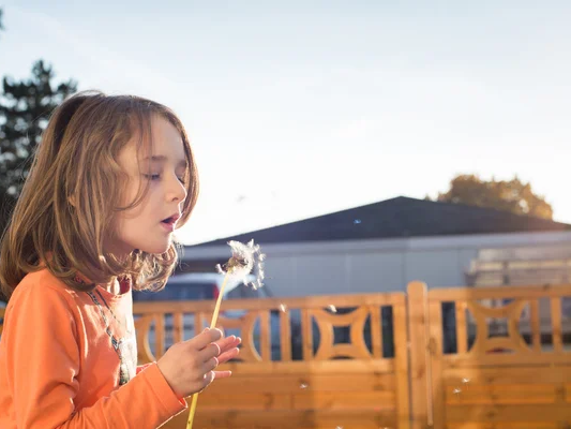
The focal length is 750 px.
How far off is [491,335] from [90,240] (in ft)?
27.3

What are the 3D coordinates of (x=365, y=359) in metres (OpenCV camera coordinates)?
(0.45, 0.81, 4.15)

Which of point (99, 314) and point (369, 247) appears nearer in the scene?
point (99, 314)

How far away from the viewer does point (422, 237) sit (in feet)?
32.5

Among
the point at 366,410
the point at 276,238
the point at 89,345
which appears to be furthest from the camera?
the point at 276,238

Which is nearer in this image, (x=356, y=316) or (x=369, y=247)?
(x=356, y=316)

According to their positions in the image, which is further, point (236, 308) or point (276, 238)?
point (276, 238)

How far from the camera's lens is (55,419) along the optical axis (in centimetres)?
101

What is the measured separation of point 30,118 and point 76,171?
84.6ft

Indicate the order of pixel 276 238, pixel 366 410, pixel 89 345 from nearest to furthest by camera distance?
pixel 89 345 < pixel 366 410 < pixel 276 238

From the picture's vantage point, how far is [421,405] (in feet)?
13.3

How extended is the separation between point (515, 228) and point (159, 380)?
9.34m

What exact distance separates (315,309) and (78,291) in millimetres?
3114

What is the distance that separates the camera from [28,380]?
1017 millimetres

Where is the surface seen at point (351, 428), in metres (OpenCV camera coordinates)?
(0.37, 1.19, 4.15)

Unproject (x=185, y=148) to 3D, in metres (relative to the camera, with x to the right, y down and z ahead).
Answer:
(-0.17, -0.11, 1.28)

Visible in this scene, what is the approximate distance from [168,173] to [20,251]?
301 mm

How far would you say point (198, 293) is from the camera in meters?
7.57

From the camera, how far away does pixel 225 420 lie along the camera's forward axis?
13.9 feet

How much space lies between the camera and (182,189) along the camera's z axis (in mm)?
1151

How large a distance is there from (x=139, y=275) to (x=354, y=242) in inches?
338

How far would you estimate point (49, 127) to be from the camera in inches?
50.0

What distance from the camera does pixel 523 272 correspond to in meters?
9.82
